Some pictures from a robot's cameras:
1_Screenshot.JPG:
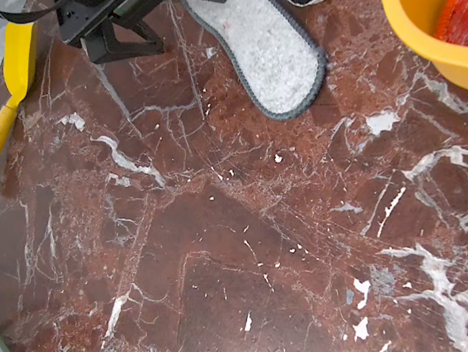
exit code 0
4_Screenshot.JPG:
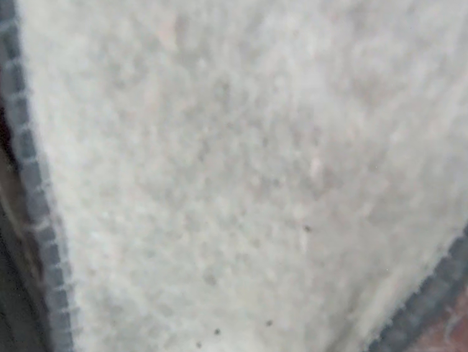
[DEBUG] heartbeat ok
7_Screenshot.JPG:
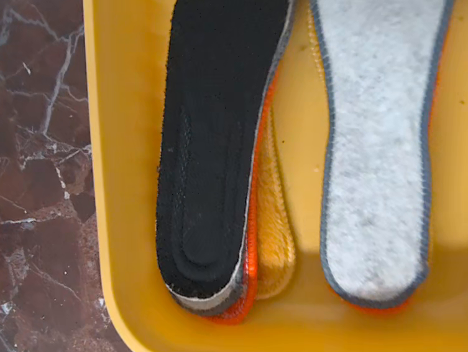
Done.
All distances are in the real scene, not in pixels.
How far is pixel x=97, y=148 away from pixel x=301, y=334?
16.5cm
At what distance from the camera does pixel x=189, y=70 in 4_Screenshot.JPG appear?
6.6cm
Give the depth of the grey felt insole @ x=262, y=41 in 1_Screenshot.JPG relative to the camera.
33.7cm
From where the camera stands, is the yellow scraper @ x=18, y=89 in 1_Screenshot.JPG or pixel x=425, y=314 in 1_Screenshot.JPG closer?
pixel x=425, y=314 in 1_Screenshot.JPG
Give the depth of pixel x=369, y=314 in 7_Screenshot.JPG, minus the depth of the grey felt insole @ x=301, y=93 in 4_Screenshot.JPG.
18.8cm
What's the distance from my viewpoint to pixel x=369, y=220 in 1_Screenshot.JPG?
25.8cm
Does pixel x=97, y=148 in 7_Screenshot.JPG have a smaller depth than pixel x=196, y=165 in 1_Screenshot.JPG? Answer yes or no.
yes
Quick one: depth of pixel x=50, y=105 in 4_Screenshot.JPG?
7.3cm
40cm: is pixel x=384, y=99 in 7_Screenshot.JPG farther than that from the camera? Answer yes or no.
no
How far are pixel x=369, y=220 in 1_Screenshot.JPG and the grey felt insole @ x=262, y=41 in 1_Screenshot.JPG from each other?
16.0cm
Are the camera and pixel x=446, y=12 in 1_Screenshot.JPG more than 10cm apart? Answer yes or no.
yes
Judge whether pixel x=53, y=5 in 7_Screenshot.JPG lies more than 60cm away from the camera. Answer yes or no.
no
